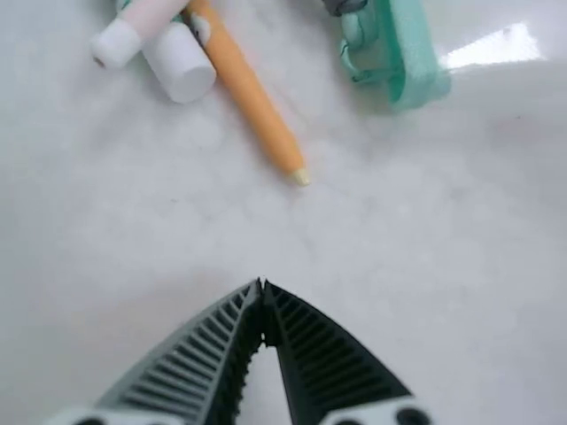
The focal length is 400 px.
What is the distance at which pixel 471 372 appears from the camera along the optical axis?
0.448 feet

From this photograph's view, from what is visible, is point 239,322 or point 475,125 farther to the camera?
point 475,125

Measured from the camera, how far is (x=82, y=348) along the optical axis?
14.1 cm

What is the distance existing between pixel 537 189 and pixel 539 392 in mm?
72

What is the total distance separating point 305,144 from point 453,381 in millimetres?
99

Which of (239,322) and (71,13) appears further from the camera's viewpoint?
(71,13)

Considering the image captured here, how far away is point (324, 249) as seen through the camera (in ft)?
0.48

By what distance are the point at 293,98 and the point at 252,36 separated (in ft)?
0.11

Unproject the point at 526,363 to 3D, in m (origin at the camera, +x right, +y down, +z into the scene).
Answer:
(0.083, 0.051, 0.137)

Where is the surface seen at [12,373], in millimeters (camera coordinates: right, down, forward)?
(-95, 56, 139)

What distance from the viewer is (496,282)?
0.14 meters

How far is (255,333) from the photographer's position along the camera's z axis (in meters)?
0.12

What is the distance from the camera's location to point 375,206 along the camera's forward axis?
150 mm

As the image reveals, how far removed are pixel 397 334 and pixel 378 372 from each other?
0.05 m

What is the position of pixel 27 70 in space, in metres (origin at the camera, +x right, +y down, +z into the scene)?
(-0.107, -0.059, 0.166)

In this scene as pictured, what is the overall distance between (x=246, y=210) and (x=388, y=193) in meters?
0.05

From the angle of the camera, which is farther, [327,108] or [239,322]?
[327,108]

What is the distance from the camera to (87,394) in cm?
13.7

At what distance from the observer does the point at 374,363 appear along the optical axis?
0.300 ft

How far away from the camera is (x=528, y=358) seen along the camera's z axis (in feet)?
0.45

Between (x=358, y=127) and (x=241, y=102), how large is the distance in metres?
0.05
